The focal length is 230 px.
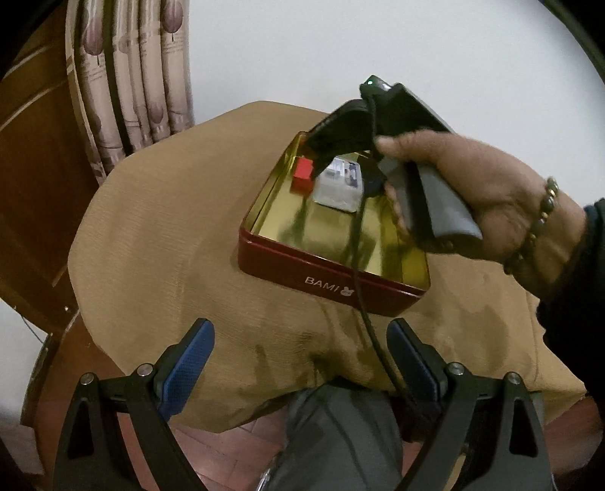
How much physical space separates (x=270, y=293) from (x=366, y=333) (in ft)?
0.319

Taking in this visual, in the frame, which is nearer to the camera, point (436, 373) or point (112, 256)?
point (436, 373)

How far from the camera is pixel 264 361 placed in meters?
0.178

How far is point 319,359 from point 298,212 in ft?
0.566

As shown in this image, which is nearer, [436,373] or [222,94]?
[436,373]

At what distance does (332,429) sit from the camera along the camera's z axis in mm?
185

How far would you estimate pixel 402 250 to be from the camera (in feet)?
0.889

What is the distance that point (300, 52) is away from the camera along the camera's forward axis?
0.484m

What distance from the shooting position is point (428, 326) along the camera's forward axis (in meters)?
0.222

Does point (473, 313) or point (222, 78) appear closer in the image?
point (473, 313)

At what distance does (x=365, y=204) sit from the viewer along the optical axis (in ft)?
1.058

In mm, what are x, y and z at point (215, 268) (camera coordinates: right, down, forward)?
(-84, 16, 219)

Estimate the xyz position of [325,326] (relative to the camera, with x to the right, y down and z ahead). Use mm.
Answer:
(22, 67, 202)

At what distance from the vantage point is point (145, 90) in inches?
19.69

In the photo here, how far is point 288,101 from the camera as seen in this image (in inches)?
24.37

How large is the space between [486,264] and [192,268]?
42.7cm

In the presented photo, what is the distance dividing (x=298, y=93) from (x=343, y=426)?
77.5 centimetres
